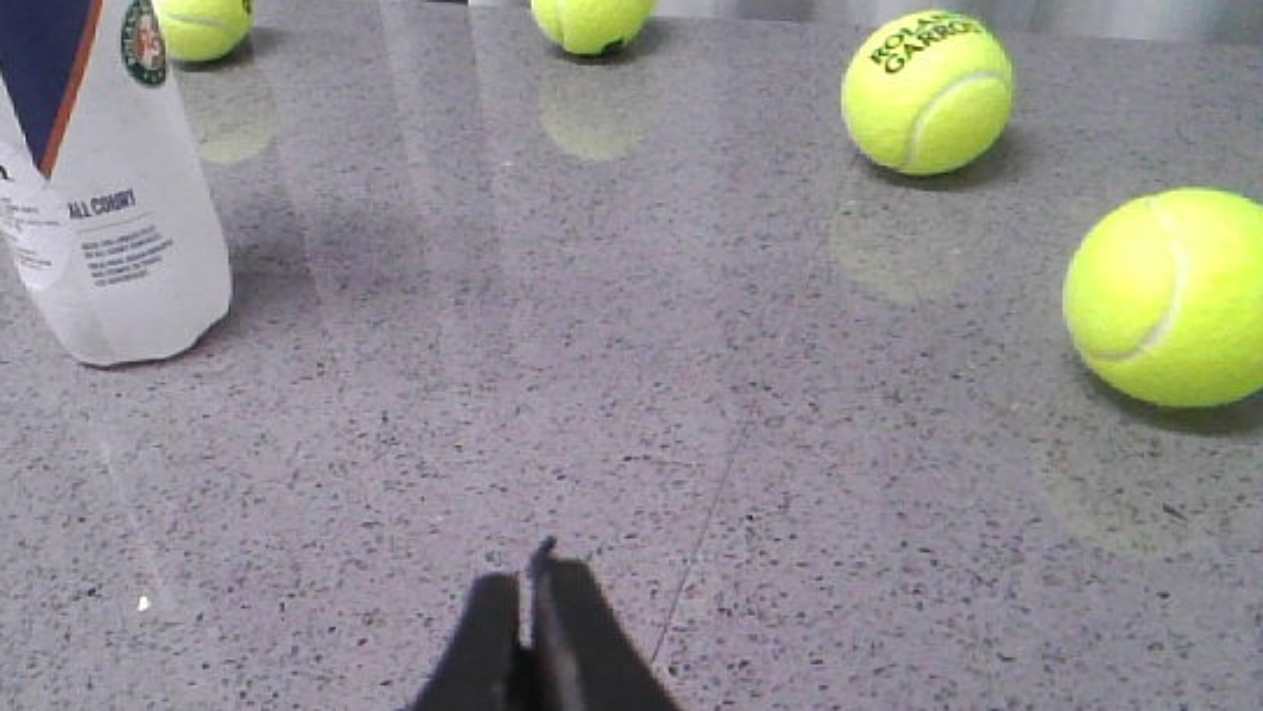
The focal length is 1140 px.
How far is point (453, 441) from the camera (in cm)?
36.6
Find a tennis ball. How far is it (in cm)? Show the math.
Position in the image: (926, 87)
Endpoints: (927, 12), (927, 173)
Span in the image = 173 - 12 = 161 px
True span ≈ 6.2 cm
Depth = focal length * true span / span in the image = 1140 * 6.2 / 161 = 43.9 cm
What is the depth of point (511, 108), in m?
0.577
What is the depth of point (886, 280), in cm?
41.5
